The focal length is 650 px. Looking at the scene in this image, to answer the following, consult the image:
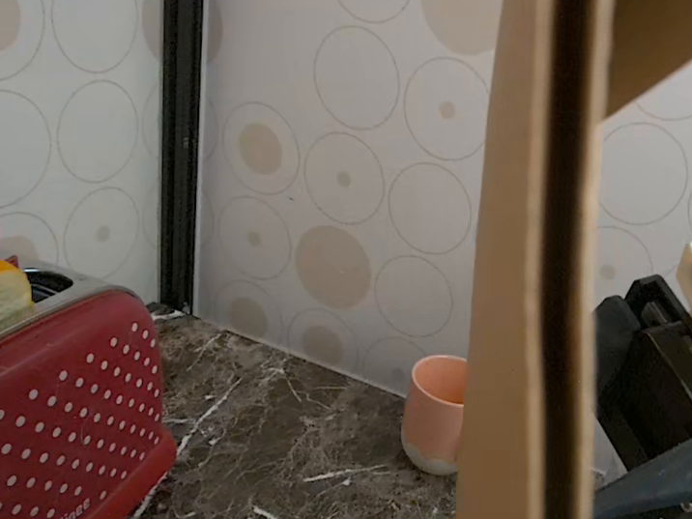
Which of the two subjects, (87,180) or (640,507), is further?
(87,180)

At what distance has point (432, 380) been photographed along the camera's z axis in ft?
2.273

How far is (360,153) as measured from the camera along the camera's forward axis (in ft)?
2.659

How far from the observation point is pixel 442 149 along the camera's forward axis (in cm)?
75.8

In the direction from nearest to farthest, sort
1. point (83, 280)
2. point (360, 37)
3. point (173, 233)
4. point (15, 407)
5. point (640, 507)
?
point (640, 507) → point (15, 407) → point (83, 280) → point (360, 37) → point (173, 233)

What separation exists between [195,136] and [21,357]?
18.27 inches

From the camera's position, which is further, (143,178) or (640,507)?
(143,178)

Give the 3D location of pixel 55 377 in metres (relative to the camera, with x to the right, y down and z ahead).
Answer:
(-0.182, 0.076, 0.499)

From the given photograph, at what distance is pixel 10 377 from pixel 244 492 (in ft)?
0.812

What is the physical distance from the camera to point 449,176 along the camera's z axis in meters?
0.764

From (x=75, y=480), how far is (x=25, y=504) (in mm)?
44

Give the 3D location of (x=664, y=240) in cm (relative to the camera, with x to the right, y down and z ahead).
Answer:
(35.0, -2.3, 66.0)

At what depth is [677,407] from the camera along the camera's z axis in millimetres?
243

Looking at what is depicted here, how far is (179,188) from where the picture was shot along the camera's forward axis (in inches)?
36.03

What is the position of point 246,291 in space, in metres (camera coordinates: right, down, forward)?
(-0.120, 0.044, 0.955)

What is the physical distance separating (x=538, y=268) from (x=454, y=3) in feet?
2.287

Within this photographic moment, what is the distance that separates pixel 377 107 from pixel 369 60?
4.8cm

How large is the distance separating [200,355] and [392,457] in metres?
0.266

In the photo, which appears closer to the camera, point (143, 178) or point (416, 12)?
point (416, 12)

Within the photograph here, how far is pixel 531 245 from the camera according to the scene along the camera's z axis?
0.212 ft

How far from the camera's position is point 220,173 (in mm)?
916

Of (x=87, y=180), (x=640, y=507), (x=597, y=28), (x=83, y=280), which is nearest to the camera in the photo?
(x=597, y=28)

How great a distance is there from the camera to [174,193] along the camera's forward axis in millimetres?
919
